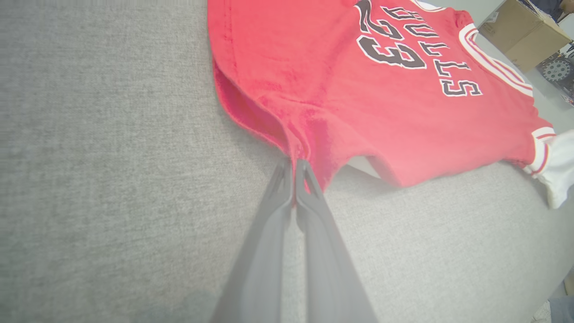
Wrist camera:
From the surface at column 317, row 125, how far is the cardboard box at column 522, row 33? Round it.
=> 118 cm
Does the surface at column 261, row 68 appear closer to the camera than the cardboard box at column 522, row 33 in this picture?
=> yes
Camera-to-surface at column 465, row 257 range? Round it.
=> 13 cm
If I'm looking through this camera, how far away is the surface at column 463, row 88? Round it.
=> 22 cm
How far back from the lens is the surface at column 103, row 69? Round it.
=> 11 cm
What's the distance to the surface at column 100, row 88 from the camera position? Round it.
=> 10 cm
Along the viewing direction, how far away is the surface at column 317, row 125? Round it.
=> 13 cm
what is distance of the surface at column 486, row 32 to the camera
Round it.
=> 88 cm
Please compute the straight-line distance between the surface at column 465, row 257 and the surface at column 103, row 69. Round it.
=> 23 cm
